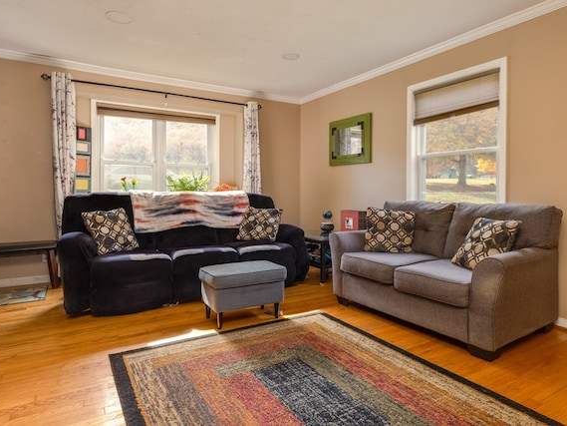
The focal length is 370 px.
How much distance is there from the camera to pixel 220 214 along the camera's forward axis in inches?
168

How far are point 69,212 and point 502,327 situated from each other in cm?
377

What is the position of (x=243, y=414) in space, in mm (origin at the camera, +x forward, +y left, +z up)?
(1743, 187, -943)

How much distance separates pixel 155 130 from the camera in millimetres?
4982

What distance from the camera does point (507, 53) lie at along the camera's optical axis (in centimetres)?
314

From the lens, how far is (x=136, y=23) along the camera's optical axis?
3.24 meters

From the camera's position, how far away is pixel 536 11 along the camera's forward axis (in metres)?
2.91

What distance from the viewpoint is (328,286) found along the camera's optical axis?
413 centimetres

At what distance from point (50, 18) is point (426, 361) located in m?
3.93

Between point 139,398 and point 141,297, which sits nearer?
point 139,398

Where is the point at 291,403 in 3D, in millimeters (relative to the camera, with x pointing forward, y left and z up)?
(1833, -40, -940)

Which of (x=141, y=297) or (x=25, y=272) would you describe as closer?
(x=141, y=297)

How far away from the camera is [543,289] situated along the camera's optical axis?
2607 millimetres

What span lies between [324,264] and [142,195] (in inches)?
84.2

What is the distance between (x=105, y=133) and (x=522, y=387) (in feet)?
15.9

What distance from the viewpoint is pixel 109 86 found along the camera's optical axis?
4.51 metres

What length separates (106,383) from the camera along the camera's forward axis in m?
2.05

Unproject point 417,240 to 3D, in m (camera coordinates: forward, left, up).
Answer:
(3.45, -1.25, -0.26)

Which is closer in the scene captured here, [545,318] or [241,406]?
[241,406]

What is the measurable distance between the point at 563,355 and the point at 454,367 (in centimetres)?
79

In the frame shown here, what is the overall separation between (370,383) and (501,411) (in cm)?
62

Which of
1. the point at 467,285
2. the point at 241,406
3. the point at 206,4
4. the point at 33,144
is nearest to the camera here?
the point at 241,406

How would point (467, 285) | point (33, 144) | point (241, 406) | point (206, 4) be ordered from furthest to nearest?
point (33, 144), point (206, 4), point (467, 285), point (241, 406)
